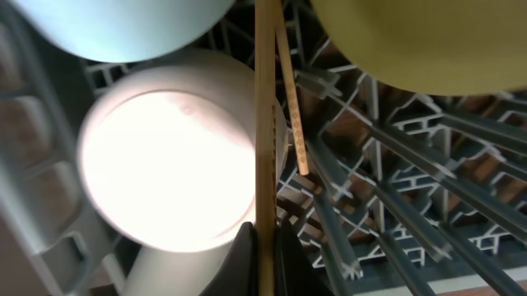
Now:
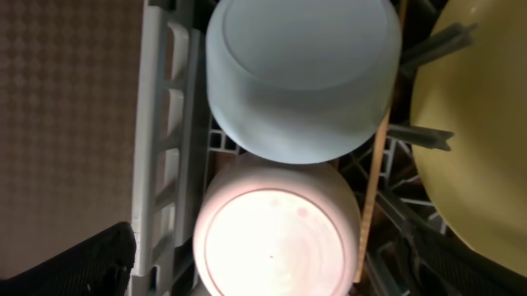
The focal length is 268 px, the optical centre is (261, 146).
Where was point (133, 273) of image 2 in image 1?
[33, 253]
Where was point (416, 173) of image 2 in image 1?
[326, 38]
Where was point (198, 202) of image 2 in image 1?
hidden
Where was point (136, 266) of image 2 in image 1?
[33, 243]
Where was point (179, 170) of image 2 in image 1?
[54, 123]
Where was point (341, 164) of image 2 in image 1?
[246, 56]
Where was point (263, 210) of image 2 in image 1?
[145, 124]
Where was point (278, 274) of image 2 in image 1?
[194, 189]
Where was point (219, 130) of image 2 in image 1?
[94, 64]
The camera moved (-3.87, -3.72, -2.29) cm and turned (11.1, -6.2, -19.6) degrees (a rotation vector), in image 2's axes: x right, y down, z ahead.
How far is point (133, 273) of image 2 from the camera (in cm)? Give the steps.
In image 1: (33, 253)
Lens distortion: small
Without the rotation = (33, 253) rotated by (-11.1, 6.2, 19.6) degrees = (36, 225)
Shift in x = 36 - 133 = -97 px
Pixels from centre = 36 - 261 = -225 px
Depth = (focal length * move right - pixels from centre * move ahead) / shift = (268 * (-3.87) - (-225) * (-2.29)) / (-97) = (-1037.16 - 515.25) / (-97) = -1552.41 / (-97) = 16.0 cm
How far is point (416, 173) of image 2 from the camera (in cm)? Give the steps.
In image 1: (326, 38)
Lens distortion: small
Without the rotation = (326, 38) rotated by (-11.1, 6.2, 19.6) degrees = (377, 123)
Shift in y = 123 - 173 = -50 px
Pixels from centre = 123 - 146 = -23 px
Depth = (focal length * move down - pixels from centre * move ahead) / shift = (268 * (-3.72) - (-23) * (-2.29)) / (-50) = (-996.96 - 52.67) / (-50) = -1049.63 / (-50) = 21.0 cm
